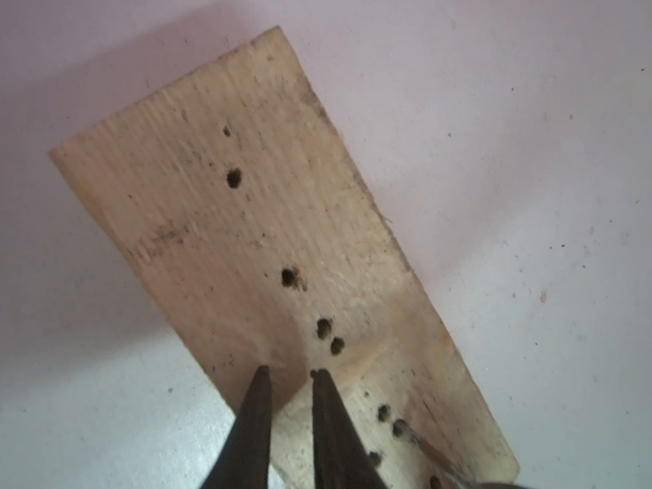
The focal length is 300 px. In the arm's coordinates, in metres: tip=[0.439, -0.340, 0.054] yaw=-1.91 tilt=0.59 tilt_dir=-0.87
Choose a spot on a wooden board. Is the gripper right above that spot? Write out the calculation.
Wooden board: at (211, 240)
Where the gripper would land: (282, 375)
Gap right in the image ≈ -0.024 m
Gap up in the image ≈ 0.043 m
Image right, in the arm's axes = (cos(yaw), sin(yaw)) = (cos(-1.91), sin(-1.91)) = (-0.333, -0.943)
Image up, in the arm's axes = (-sin(yaw), cos(yaw)) = (0.943, -0.333)
Move = gap right × image right + gap up × image up = -0.024 × (-0.333, -0.943) + 0.043 × (0.943, -0.333) = (0.049, 0.008) m
New position = tip + move = (0.439, -0.340) + (0.049, 0.008) = (0.488, -0.332) m
Distance to move = √(0.049² + 0.008²) = 0.050 m
Lined up (within 0.02 m)? 0.050 ≥ 0.02, so no
